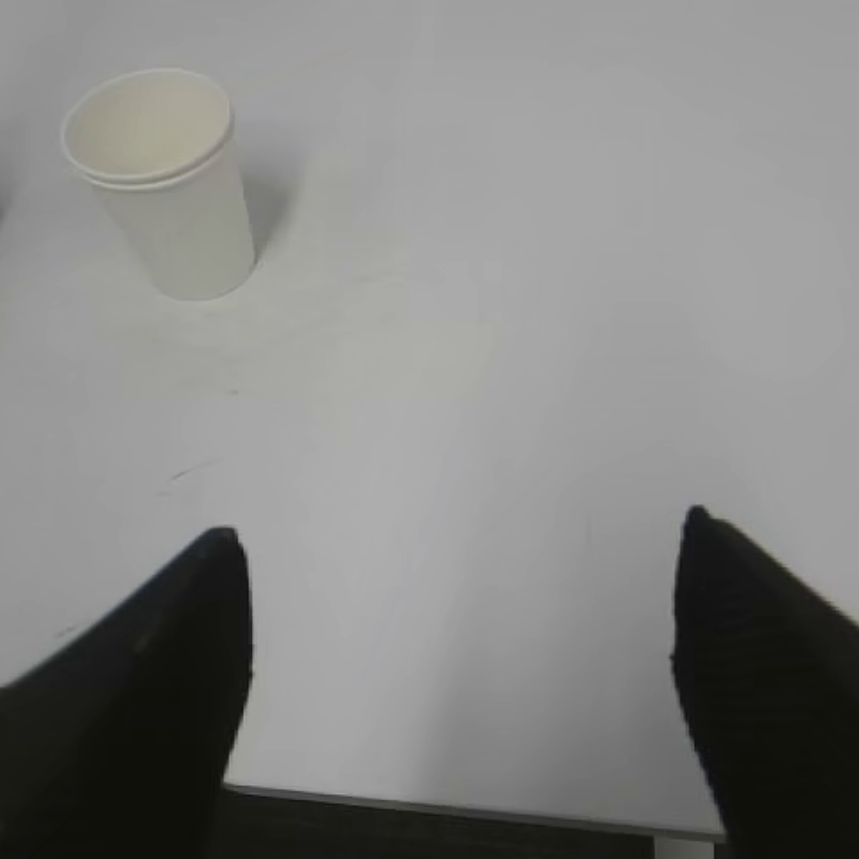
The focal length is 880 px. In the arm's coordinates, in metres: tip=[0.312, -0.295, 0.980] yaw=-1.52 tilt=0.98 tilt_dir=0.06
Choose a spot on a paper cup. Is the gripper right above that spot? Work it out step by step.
Paper cup: pixel (147, 135)
Spot straight below the gripper: (462, 802)
Offset right in the image ≈ -0.142 m
Offset up in the image ≈ 0.277 m
Image right, in the arm's axes = (cos(yaw), sin(yaw)) = (cos(-1.52), sin(-1.52)) = (0.051, -0.999)
Image up, in the arm's axes = (-sin(yaw), cos(yaw)) = (0.999, 0.051)
Move = offset right × image right + offset up × image up = -0.142 × (0.051, -0.999) + 0.277 × (0.999, 0.051) = (0.269, 0.156) m
New position = tip + move = (0.312, -0.295) + (0.269, 0.156) = (0.581, -0.139) m
Length of the move = √(0.269² + 0.156²) = 0.311 m
Lined up (within 0.02 m)? 0.311 ≥ 0.02, so no
